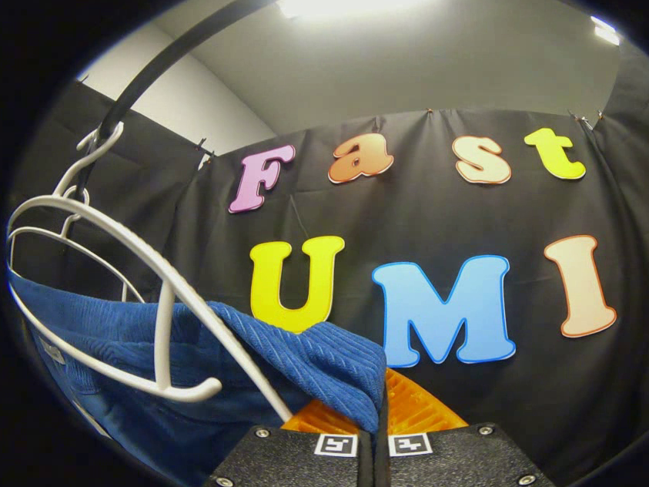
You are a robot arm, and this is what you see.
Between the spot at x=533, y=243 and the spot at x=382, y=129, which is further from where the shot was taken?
the spot at x=382, y=129
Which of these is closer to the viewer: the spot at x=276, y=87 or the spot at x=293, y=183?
the spot at x=293, y=183
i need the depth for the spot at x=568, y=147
roughly 45 cm
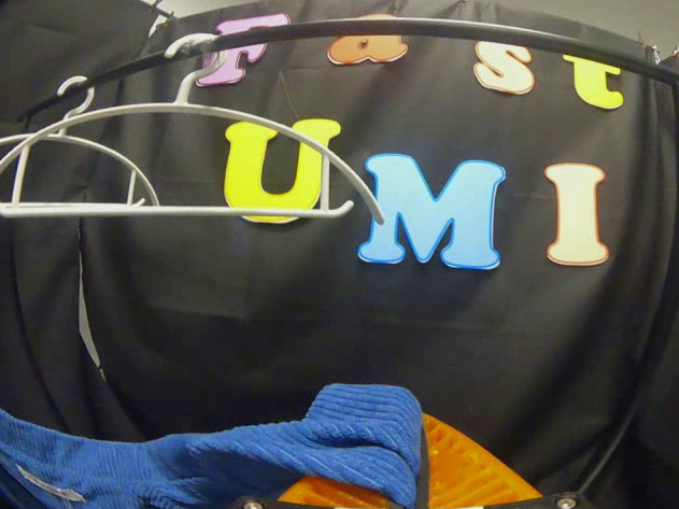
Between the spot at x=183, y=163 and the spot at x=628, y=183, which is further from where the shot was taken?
the spot at x=183, y=163
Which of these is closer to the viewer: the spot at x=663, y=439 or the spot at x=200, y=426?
the spot at x=663, y=439
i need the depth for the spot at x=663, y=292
roughly 53 cm
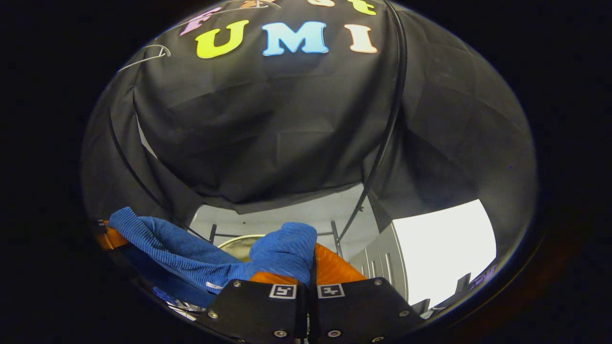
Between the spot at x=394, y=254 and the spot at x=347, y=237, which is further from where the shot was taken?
the spot at x=347, y=237
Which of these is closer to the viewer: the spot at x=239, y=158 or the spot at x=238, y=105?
the spot at x=238, y=105
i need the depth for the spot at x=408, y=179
roughly 87 cm
